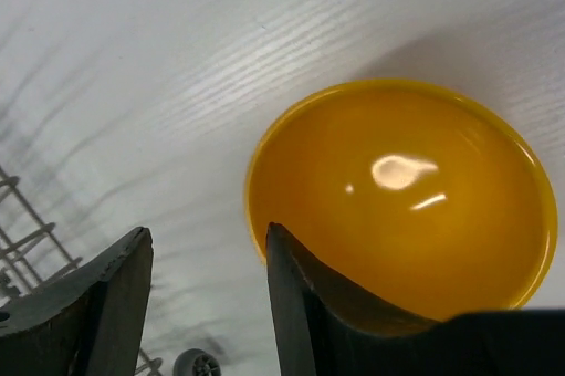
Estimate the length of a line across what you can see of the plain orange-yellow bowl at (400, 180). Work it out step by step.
Real span ≈ 10.7 cm
Edges: (261, 140), (554, 245)
Apparent span = √((554 − 261)² + (245 − 140)²) = 311 px
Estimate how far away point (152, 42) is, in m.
0.247
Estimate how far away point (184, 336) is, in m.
0.340
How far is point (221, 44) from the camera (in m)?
0.228
